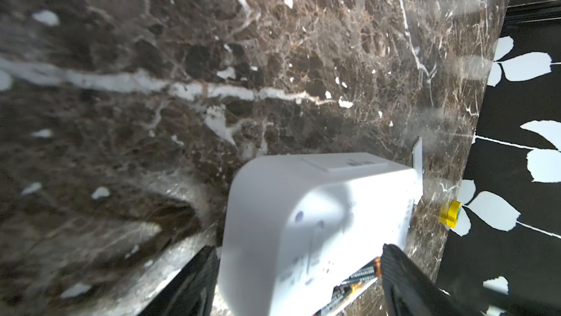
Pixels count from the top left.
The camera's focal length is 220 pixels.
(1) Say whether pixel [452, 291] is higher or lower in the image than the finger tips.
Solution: lower
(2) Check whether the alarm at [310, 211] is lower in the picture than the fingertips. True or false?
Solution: false
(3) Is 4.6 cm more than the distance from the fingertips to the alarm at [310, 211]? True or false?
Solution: true
